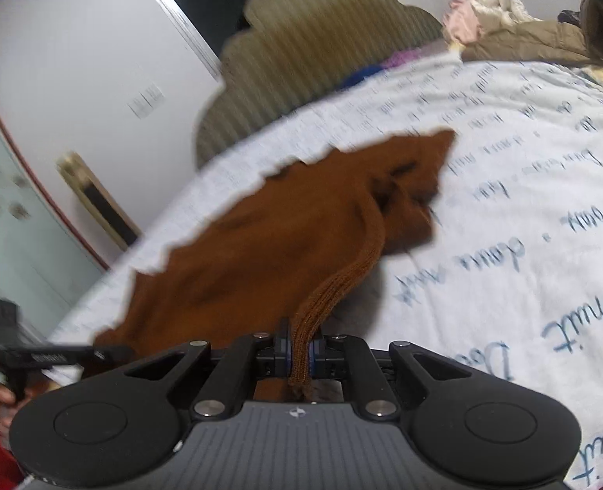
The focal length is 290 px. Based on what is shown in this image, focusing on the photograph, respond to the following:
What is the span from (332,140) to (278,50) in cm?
119.0

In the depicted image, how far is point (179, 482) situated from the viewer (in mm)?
32

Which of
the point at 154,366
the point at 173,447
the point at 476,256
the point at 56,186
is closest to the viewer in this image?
the point at 173,447

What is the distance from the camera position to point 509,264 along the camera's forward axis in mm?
145

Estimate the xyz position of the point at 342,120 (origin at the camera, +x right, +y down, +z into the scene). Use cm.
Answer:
(9.5, -28.6, 62.2)

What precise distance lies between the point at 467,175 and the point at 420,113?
221 millimetres

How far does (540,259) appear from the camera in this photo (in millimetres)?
131

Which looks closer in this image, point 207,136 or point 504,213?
point 504,213

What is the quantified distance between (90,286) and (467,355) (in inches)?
59.46

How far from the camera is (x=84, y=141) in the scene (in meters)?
1.153

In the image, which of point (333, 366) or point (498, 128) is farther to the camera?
point (498, 128)

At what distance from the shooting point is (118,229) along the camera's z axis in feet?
3.803

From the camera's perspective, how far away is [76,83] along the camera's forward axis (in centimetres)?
103.0

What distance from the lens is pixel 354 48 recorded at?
1478mm

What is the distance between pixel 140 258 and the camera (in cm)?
62.8

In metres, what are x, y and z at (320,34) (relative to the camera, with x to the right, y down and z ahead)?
(0.116, -1.238, 1.381)

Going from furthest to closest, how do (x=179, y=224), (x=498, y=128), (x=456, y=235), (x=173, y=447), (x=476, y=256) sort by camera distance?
1. (x=179, y=224)
2. (x=498, y=128)
3. (x=456, y=235)
4. (x=476, y=256)
5. (x=173, y=447)

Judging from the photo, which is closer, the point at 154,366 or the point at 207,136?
the point at 154,366

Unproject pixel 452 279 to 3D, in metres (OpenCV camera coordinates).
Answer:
(0.097, 0.021, 0.167)

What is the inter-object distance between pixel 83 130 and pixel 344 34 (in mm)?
1587

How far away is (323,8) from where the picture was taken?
1.326 metres

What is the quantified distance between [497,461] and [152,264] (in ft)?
2.070

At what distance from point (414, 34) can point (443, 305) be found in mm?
2228
